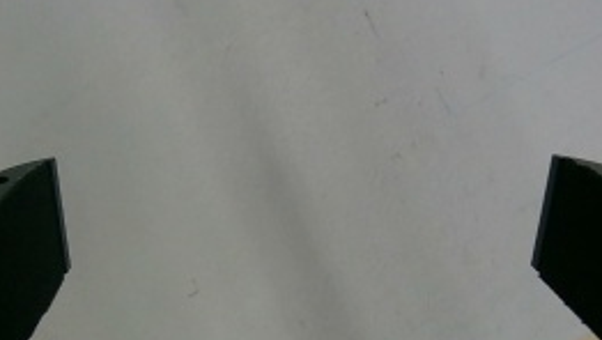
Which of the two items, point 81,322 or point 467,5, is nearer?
point 81,322

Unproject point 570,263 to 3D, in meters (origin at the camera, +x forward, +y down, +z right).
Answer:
(0.096, 0.016, 0.048)

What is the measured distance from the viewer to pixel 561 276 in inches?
3.86

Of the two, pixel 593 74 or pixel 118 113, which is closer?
pixel 118 113

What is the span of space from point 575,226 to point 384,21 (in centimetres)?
18.1

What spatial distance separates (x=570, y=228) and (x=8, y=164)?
237mm

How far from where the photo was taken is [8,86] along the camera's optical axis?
0.23 metres

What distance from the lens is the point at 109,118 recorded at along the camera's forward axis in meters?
0.24

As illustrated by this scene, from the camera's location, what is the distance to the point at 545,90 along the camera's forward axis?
262mm

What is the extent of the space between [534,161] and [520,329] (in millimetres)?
82

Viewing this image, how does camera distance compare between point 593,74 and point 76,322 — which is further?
point 593,74

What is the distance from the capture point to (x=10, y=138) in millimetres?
233

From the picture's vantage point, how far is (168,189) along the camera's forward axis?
0.24 metres

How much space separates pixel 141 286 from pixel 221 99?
99 millimetres

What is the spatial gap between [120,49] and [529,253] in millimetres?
225

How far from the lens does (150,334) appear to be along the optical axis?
23.8 centimetres

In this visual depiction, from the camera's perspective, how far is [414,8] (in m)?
0.26

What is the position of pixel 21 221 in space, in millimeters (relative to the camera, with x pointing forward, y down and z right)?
(80, 9, -47)

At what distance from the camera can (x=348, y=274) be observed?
24.9 centimetres

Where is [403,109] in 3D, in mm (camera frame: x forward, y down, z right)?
(254, -31, 50)
